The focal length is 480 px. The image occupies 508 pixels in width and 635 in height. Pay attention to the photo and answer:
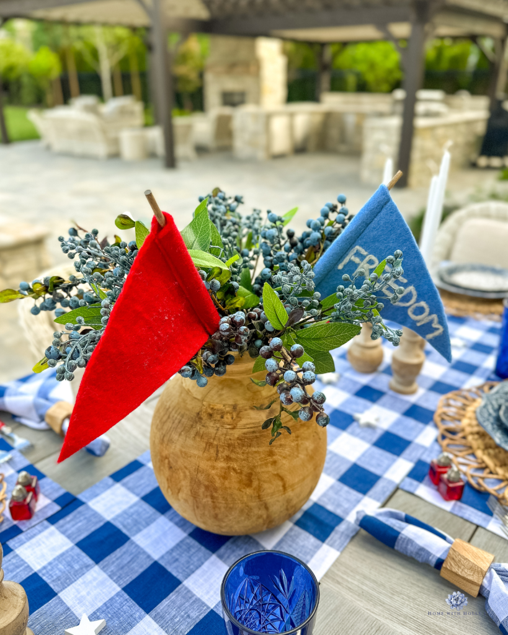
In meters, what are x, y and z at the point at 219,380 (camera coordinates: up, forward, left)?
(-0.09, 0.67, 0.05)

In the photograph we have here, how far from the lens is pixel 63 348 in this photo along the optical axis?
1.88 feet

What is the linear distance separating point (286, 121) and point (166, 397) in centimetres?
883

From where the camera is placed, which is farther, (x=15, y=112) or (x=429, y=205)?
(x=15, y=112)

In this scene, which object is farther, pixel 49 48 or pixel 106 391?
pixel 49 48

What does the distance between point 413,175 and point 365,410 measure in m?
6.16

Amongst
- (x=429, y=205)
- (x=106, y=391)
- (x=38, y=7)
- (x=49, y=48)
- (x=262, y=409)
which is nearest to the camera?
(x=106, y=391)

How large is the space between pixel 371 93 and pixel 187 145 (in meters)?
5.41

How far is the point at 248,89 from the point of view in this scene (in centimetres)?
1031

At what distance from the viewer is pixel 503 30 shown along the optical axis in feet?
27.7

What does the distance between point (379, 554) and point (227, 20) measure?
28.9 feet

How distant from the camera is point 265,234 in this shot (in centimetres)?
66

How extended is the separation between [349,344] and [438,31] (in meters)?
10.1

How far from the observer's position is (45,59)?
15.1m

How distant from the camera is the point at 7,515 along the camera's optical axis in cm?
78

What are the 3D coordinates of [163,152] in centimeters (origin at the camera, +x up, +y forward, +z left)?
(300, 873, 165)

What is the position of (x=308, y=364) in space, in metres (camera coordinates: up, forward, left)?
(-0.05, 0.48, -0.06)

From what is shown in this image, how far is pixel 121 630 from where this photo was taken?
616 mm

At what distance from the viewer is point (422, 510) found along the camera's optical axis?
2.62ft

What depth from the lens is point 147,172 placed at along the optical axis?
7637 millimetres

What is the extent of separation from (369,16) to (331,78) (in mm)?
7922

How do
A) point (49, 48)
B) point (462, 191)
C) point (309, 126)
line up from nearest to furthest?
point (462, 191) → point (309, 126) → point (49, 48)

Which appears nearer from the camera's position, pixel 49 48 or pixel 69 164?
pixel 69 164
